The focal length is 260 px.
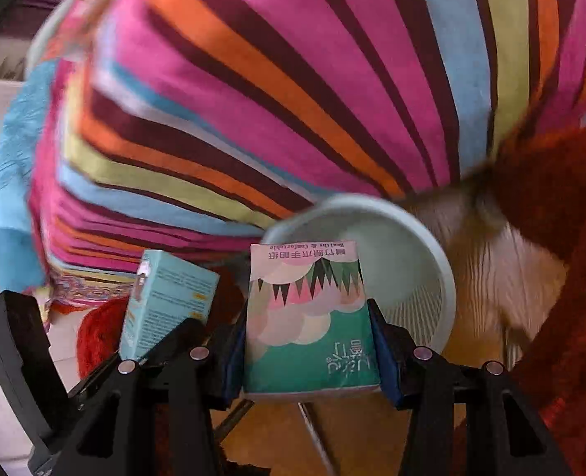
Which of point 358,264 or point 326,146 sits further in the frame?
point 326,146

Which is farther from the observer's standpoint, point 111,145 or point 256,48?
point 111,145

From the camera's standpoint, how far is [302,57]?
0.09 meters

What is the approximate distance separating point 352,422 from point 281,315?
2.073ft

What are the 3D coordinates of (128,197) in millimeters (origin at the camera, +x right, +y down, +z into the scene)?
(-123, -30, 158)

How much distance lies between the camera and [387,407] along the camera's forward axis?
472 millimetres

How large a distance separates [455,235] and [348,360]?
42.6 centimetres

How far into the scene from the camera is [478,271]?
378mm

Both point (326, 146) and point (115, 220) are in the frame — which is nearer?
point (326, 146)

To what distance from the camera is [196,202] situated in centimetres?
19.3

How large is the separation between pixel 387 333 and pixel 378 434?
25.12 inches

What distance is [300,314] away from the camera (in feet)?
0.32

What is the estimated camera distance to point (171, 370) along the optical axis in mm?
66

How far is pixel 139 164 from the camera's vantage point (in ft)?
0.42

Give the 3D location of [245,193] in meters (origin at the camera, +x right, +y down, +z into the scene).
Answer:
(-0.038, -0.035, 0.196)

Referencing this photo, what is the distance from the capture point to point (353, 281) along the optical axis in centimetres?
10.6

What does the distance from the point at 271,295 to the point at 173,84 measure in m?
0.10

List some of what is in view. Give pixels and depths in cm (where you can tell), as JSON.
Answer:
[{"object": "teal box", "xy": [163, 303]}, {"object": "thin stick", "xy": [320, 443], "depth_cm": 55.5}, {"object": "wastebasket", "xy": [411, 274], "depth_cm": 38.9}]
